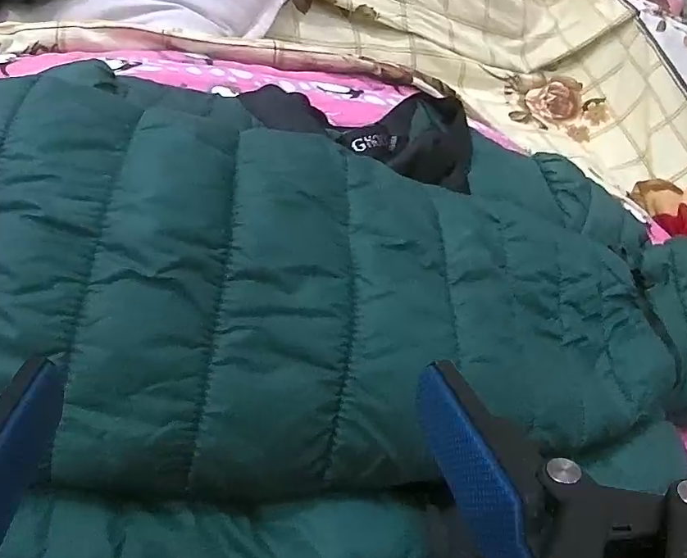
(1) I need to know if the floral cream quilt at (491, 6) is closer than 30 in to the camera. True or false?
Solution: False
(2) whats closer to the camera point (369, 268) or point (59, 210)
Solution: Of point (369, 268) and point (59, 210), nearest the camera position is point (59, 210).
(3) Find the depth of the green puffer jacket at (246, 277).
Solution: The green puffer jacket at (246, 277) has a depth from the camera of 6.8 in.
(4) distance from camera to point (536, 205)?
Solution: From the viewpoint of this photo, point (536, 205) is 12.5 in away.
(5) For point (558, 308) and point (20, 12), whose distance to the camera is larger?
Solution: When point (558, 308) and point (20, 12) are compared by camera distance, the farther is point (20, 12).
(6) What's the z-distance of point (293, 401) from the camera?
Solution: Seen from the camera, point (293, 401) lies at a depth of 6.4 in.
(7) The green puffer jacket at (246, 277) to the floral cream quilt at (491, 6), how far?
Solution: The direct distance between the green puffer jacket at (246, 277) and the floral cream quilt at (491, 6) works out to 38.4 in.
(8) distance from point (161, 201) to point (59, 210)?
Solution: The distance of point (161, 201) from point (59, 210) is about 1.5 in.
